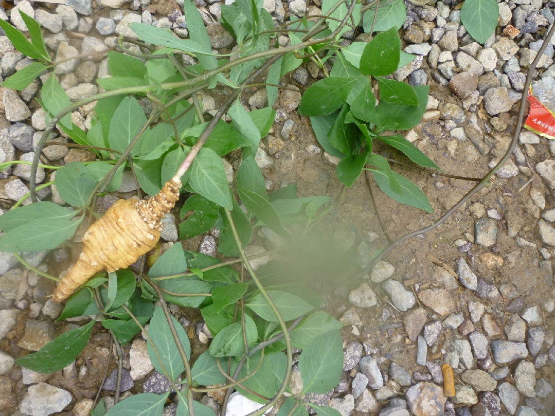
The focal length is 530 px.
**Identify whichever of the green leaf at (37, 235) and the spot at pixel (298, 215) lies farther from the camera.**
the spot at pixel (298, 215)

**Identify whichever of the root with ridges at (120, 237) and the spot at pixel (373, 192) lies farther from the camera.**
the spot at pixel (373, 192)

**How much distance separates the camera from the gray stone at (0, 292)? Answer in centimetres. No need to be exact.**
approx. 45 cm

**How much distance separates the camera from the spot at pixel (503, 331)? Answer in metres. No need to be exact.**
approx. 0.50 m

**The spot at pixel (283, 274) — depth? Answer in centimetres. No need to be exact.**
approx. 48 cm

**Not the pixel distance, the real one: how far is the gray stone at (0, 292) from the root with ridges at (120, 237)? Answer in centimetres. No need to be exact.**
approx. 12 cm

